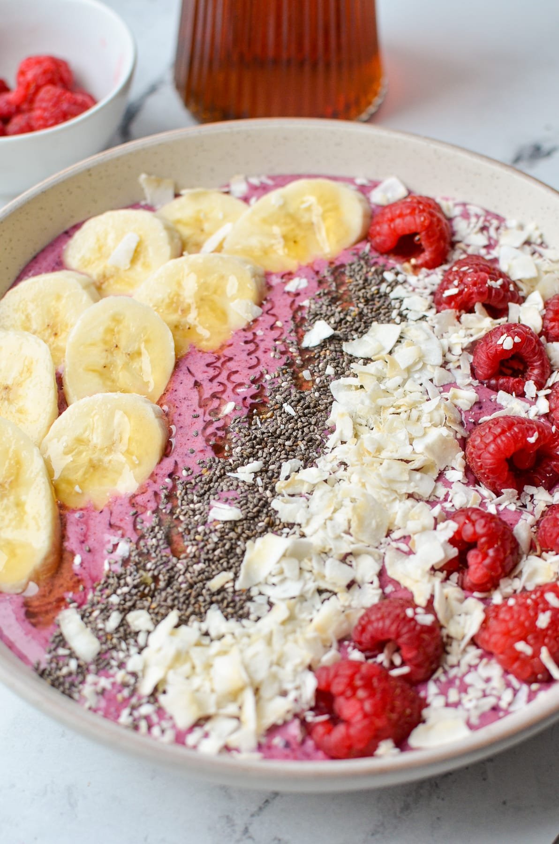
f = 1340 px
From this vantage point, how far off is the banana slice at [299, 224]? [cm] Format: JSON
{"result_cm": 34.7}
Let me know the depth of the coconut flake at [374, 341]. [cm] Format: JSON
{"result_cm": 32.2}
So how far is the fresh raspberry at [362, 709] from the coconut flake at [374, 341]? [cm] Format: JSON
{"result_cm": 9.9}
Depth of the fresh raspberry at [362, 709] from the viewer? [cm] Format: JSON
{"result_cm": 25.8}
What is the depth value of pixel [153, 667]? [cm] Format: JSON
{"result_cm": 26.8}
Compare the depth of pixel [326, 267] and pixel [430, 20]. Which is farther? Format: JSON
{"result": "pixel [430, 20]"}
